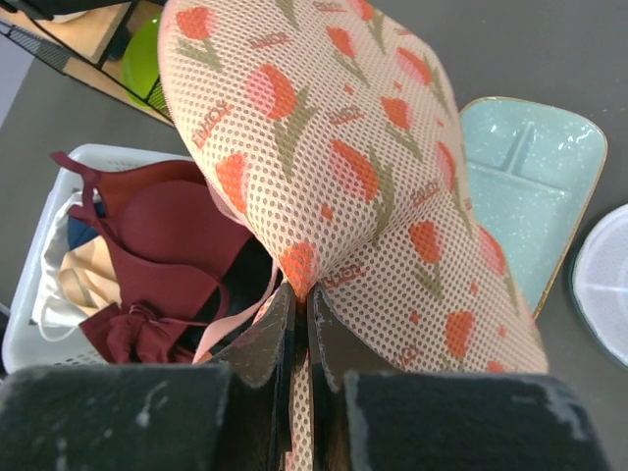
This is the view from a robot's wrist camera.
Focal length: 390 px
Camera-to-maroon garment at pixel (x=157, y=235) range? Answer in centimeters. -> 32.2 centimeters
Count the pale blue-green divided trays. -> one
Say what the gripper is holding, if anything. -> a patterned mesh cloth item
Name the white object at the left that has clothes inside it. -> a laundry basket or bin
Please give distance of the spot at pixel (x=230, y=299) from the spot at pixel (x=372, y=167). Answer in centimeters. -> 20.2 centimeters
which one closer to camera, the spot at pixel (x=372, y=167) or the spot at pixel (x=609, y=205)? -> the spot at pixel (x=372, y=167)
